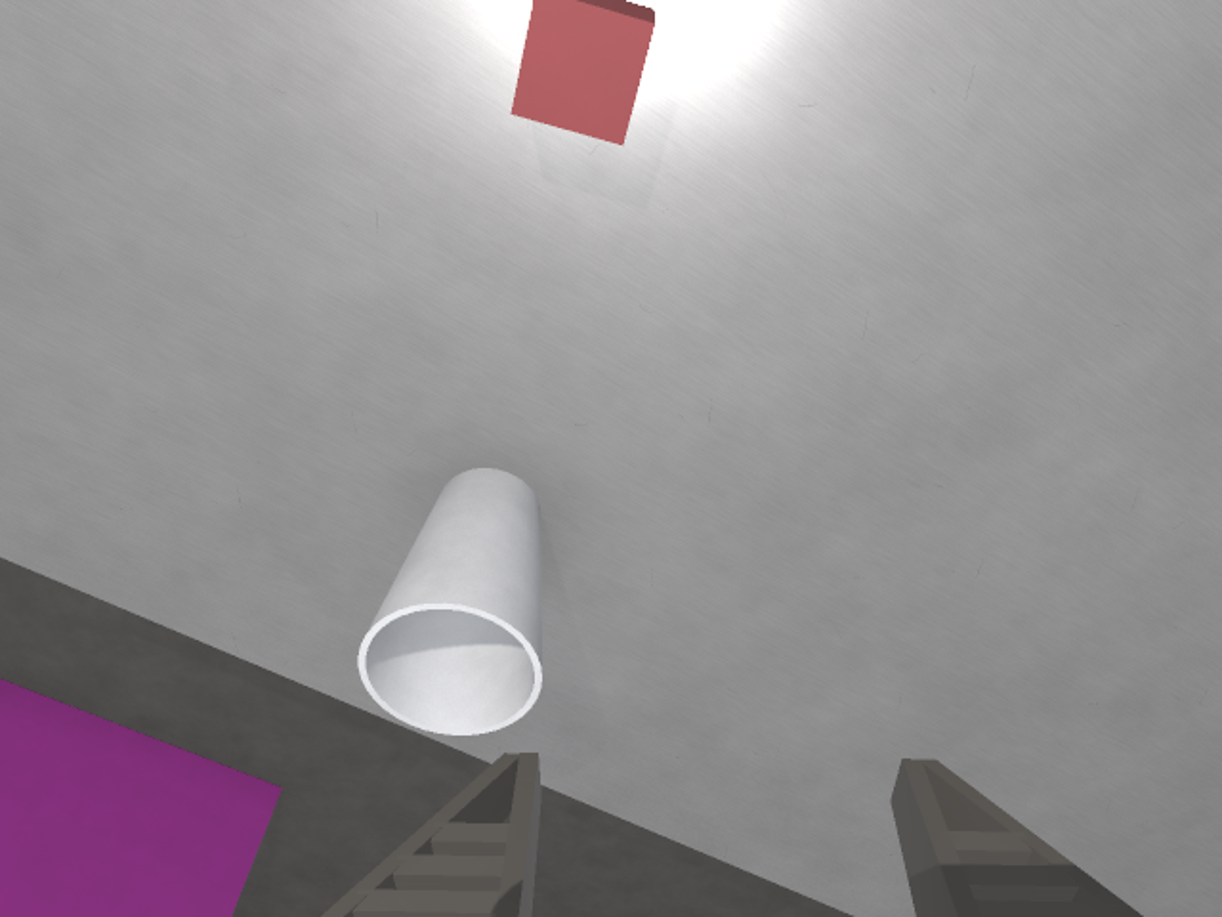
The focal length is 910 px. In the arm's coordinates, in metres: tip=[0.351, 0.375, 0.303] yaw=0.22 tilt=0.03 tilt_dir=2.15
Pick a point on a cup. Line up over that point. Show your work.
Cup: at (453, 648)
Where the gripper would land: (663, 119)
Error right in the picture ≈ -0.091 m
Error up in the picture ≈ -0.219 m
Picture right, in the arm's axes = (cos(yaw), sin(yaw)) = (cos(0.22), sin(0.22)) = (0.976, 0.218)
Picture up, in the arm's axes = (-sin(yaw), cos(yaw)) = (-0.218, 0.976)
Move = error right * picture right + error up * picture up = -0.091 * (0.976, 0.218) + (-0.219) * (-0.218, 0.976) = (-0.041, -0.234) m
Goal = tip + move = (0.351, 0.375) + (-0.041, -0.234) = (0.310, 0.141) m
Distance to move = sqrt((-0.041)^2 + (-0.234)^2) = 0.238 m
Lined up before moving (within 0.02 m)? 0.238 >= 0.02, so no
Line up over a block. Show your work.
Block: at (583, 65)
Where the gripper would land: (663, 119)
Error right in the picture ≈ -0.029 m
Error up in the picture ≈ 0.026 m
Picture right, in the arm's axes = (cos(yaw), sin(yaw)) = (cos(0.22), sin(0.22)) = (0.976, 0.218)
Picture up, in the arm's axes = (-sin(yaw), cos(yaw)) = (-0.218, 0.976)
Move = error right * picture right + error up * picture up = -0.029 * (0.976, 0.218) + 0.026 * (-0.218, 0.976) = (-0.034, 0.019) m
Goal = tip + move = (0.351, 0.375) + (-0.034, 0.019) = (0.317, 0.394) m
Distance to move = sqrt((-0.034)^2 + 0.019^2) = 0.039 m
Lined up before moving (within 0.02 m)? 0.039 >= 0.02, so no
